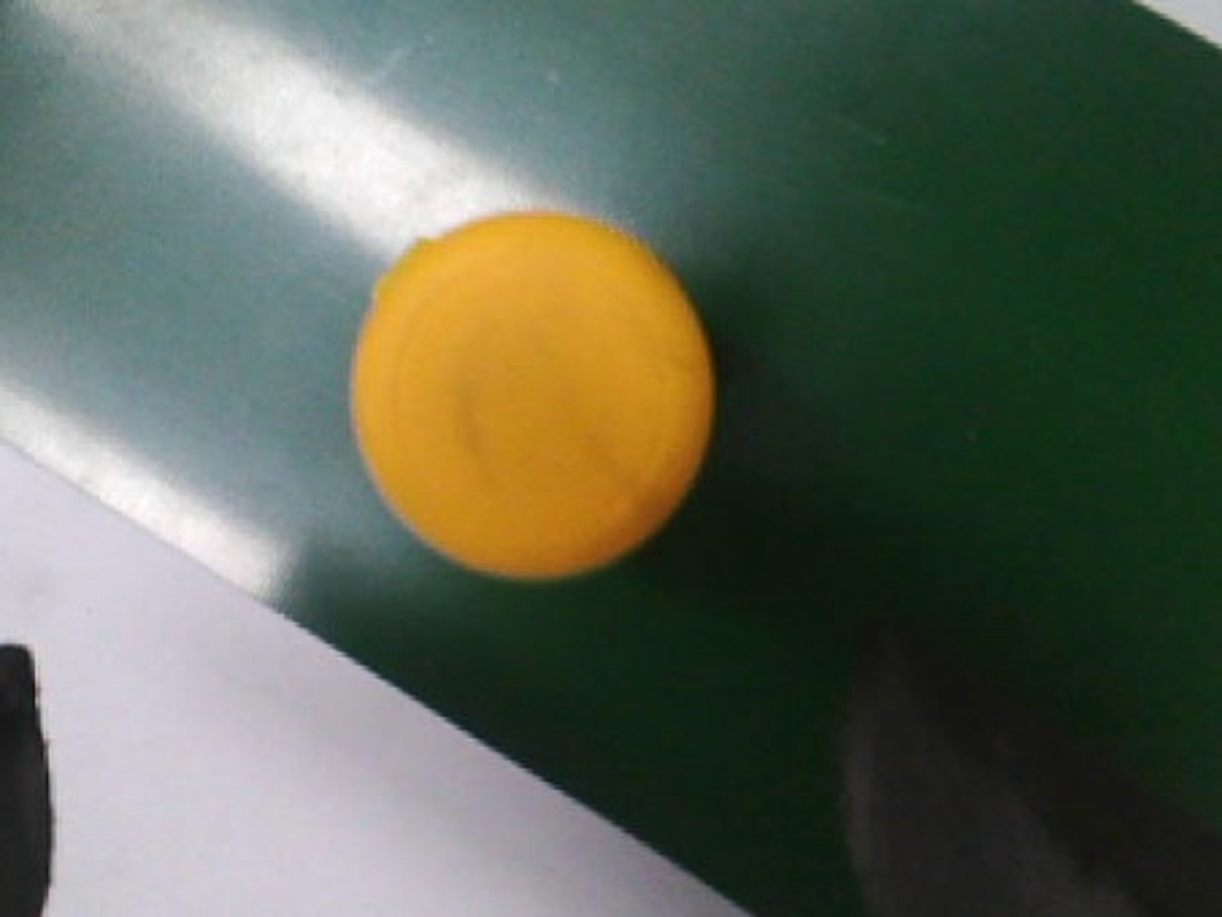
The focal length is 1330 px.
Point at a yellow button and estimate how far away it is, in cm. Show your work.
Pixel: (528, 393)
Endpoints: (535, 212), (535, 580)
Size in pixels = 580 - 212 = 368 px
True size: about 4.4 cm
Distance from the camera = focal length * true size / size in pixels = 1330 * 4.4 / 368 = 15.9 cm
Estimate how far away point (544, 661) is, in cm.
21.3
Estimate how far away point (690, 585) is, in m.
0.210
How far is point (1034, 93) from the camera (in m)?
0.201
